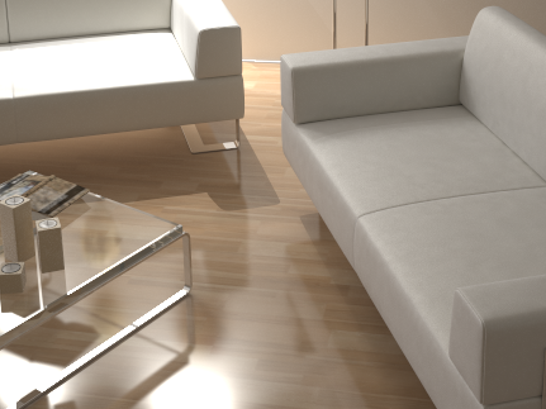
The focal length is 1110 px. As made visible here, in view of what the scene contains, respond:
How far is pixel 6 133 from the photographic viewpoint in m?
4.19

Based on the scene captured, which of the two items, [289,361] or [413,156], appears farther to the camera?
[413,156]

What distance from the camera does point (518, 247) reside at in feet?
9.94

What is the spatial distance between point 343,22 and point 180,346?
2427mm

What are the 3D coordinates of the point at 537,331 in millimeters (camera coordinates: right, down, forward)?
(558, 260, 2435)

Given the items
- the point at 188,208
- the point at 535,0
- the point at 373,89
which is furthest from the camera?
the point at 535,0

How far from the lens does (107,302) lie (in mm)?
3593

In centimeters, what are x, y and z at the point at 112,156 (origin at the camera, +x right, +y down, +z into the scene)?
(-66, -20, 456)

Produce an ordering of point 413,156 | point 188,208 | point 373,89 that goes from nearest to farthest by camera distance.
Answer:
1. point 413,156
2. point 373,89
3. point 188,208

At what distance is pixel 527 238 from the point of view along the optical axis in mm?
3071

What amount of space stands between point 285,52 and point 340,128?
1770mm

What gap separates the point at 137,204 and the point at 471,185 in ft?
4.48

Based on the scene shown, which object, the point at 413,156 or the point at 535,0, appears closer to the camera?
the point at 413,156

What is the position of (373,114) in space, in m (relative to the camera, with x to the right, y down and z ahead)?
(0.35, -0.32, 3.91)

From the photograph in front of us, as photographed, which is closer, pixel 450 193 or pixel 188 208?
pixel 450 193

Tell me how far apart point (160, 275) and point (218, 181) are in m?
0.70

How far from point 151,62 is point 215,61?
299 mm

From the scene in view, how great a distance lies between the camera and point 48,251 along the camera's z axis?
3.23 metres

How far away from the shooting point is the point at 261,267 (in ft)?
12.3

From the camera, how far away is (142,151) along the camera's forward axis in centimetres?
460

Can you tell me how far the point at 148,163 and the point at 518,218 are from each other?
1.78 meters

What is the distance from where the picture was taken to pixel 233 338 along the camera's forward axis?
340cm

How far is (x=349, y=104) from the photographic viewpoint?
387 cm
